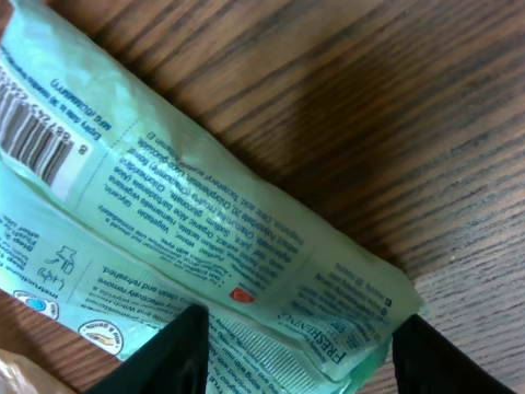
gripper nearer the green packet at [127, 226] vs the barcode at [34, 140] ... green packet
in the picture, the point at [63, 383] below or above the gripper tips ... below
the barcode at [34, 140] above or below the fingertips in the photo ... above
